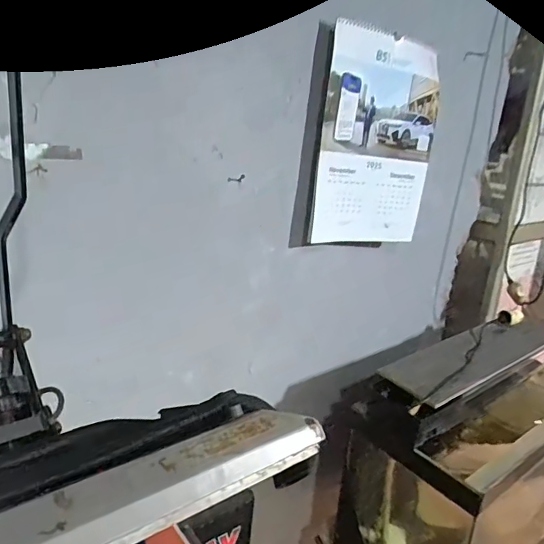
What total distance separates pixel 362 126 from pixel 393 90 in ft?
0.340

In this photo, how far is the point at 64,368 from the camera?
0.955 meters

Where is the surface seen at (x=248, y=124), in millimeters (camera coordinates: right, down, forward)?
(-43, -269, 889)

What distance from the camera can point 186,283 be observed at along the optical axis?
99.1cm

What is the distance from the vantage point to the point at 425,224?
138.7cm

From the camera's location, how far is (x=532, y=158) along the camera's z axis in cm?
136.2

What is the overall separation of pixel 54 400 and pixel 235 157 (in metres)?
0.505

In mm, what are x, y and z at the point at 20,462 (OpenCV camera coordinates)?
(-181, 137, 352)

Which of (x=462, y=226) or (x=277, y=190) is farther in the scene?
(x=462, y=226)

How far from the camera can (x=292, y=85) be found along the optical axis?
3.046ft

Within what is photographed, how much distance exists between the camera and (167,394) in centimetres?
103.5

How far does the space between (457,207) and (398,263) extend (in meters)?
0.231

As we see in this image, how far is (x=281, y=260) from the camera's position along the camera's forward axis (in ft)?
3.433

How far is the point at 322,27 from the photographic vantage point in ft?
3.052

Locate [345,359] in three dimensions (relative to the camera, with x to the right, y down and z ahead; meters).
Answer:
(0.211, 0.250, 1.396)

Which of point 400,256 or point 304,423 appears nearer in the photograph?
point 304,423

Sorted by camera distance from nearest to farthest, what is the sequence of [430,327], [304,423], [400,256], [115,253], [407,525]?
[304,423] → [115,253] → [407,525] → [400,256] → [430,327]

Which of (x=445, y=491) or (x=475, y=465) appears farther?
(x=475, y=465)

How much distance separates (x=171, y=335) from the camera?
102.2cm

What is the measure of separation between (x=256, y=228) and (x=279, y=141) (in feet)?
0.575

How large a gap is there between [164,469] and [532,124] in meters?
1.416

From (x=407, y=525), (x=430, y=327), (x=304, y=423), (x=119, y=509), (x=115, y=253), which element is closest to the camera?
(x=119, y=509)

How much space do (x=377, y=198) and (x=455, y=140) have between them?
1.358ft
